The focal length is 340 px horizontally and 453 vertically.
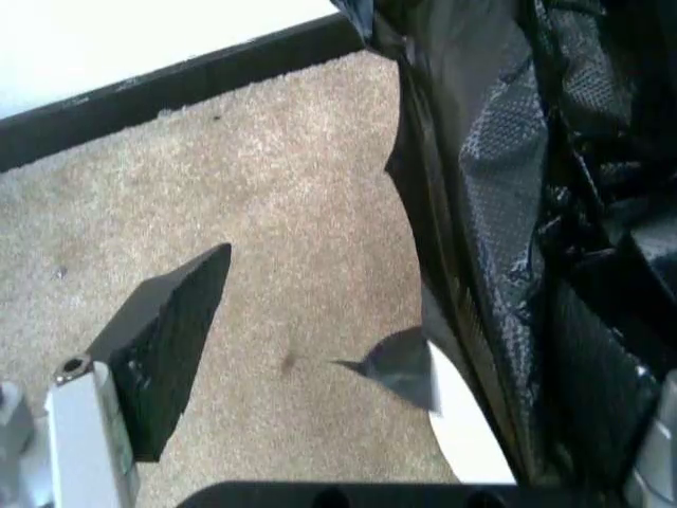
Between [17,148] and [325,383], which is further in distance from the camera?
[17,148]

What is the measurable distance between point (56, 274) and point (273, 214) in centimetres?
26.8

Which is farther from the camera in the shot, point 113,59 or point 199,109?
point 199,109

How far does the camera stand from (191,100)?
48.6 centimetres

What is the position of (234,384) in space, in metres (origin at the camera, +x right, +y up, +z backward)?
(-0.109, -0.105, -0.365)

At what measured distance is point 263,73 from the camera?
0.496 meters

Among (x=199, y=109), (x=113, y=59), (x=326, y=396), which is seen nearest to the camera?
(x=326, y=396)

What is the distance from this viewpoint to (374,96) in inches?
19.44

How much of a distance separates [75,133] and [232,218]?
0.786ft

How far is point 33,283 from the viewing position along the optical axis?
1.348ft

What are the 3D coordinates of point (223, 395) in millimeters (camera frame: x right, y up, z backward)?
(-119, -112, -362)

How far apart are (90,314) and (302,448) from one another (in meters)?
0.274

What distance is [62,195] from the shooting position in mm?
448

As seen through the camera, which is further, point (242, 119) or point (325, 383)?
point (242, 119)

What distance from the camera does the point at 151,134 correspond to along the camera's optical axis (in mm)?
475

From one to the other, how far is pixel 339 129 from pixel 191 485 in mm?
361

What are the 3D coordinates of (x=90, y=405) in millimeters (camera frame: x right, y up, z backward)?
(-47, -22, -65)

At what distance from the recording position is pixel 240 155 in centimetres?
46.4

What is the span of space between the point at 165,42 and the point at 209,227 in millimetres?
181

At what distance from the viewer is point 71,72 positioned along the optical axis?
413 mm

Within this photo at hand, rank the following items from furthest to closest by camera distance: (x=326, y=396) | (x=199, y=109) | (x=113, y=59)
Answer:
(x=199, y=109), (x=113, y=59), (x=326, y=396)

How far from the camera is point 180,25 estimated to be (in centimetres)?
41.6

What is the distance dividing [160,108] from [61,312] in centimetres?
23.2
